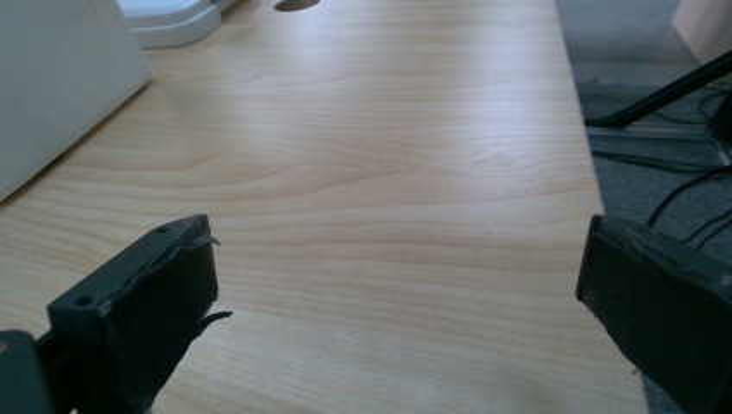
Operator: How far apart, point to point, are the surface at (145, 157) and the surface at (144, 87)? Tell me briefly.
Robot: Roughly 10.5 cm.
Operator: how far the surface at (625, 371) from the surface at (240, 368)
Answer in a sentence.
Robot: I'd say 11.8 cm.
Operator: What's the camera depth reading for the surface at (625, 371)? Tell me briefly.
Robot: Around 10.8 cm.
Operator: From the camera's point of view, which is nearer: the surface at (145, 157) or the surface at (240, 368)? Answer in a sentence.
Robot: It's the surface at (240, 368).
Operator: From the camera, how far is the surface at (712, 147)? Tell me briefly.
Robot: Maybe 104.6 cm.
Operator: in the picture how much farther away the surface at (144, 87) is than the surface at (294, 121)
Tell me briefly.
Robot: About 6.3 cm.
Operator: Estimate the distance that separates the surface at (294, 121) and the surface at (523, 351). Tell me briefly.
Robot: 17.4 cm or so.
